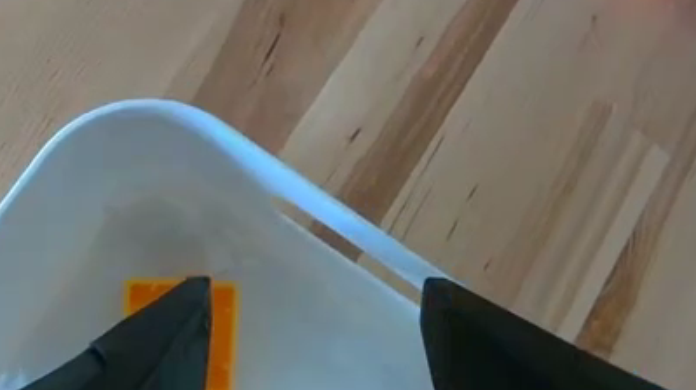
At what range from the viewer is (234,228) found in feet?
0.62

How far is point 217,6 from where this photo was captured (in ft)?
0.64

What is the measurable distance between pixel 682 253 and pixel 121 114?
230 mm

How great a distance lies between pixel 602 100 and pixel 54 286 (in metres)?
0.22

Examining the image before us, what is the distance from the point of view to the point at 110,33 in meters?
0.18

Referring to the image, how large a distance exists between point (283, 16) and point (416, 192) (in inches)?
3.15

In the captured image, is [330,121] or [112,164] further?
[330,121]

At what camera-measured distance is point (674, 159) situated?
9.77 inches

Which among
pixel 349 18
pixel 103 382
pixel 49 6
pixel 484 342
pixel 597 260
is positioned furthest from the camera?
pixel 597 260

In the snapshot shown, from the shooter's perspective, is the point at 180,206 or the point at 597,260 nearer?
the point at 180,206

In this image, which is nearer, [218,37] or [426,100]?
[218,37]

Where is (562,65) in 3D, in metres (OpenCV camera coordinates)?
(0.084, -0.051, 0.237)

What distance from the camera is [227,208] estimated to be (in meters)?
0.19

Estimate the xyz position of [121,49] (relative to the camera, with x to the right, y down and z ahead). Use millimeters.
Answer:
(-77, -50, 184)

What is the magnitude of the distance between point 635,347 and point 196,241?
17.5 centimetres

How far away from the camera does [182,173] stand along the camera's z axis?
18.7cm

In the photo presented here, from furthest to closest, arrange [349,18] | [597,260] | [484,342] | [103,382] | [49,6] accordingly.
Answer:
[597,260] > [349,18] > [49,6] > [484,342] > [103,382]

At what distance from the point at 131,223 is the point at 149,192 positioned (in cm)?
1.2

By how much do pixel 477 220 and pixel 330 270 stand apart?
6.0 centimetres

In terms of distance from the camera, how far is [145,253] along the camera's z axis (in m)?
0.18

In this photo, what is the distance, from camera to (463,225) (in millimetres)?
216

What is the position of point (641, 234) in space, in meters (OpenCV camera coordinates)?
(0.115, 0.016, 0.240)

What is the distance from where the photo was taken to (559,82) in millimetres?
235
